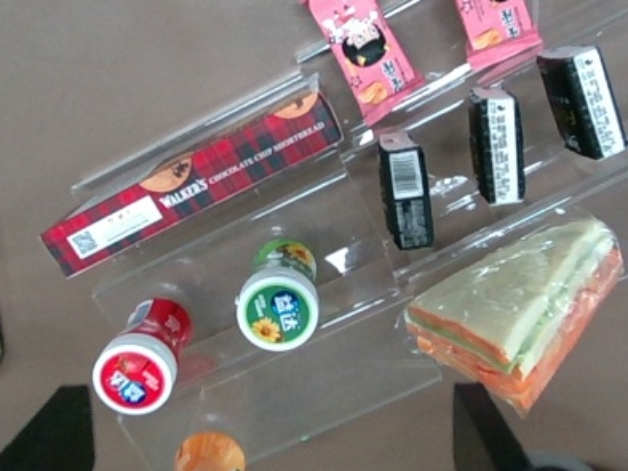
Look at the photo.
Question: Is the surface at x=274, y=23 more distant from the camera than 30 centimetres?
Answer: yep

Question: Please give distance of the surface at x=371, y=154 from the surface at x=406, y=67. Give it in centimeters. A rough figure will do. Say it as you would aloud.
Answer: nine centimetres

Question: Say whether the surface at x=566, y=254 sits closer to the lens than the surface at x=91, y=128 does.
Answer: yep

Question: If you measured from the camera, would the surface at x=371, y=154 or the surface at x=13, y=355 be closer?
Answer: the surface at x=371, y=154

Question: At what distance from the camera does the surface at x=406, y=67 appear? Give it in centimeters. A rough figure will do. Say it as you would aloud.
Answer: forty-six centimetres

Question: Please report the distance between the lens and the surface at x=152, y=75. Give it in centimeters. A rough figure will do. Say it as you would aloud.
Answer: fifty-three centimetres

